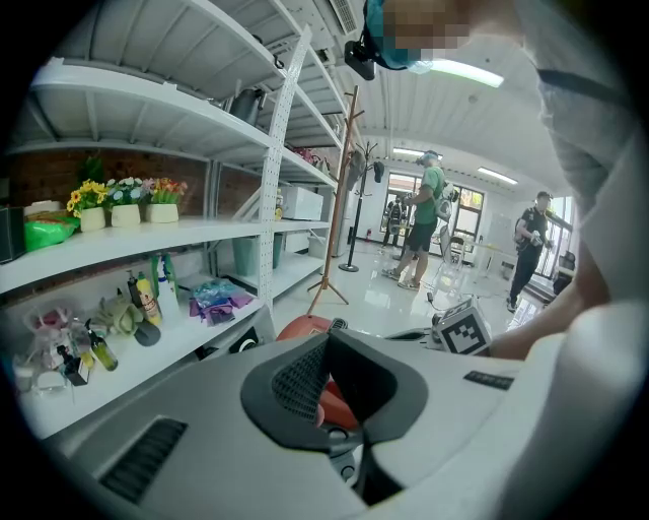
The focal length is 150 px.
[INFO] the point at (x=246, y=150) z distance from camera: 71.2 centimetres
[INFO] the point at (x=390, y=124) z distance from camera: 237.0 centimetres
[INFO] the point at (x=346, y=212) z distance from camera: 235.3 centimetres
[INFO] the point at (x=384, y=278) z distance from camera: 197.4 centimetres
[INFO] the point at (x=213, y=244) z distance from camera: 94.9 centimetres
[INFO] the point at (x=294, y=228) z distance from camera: 101.6 centimetres
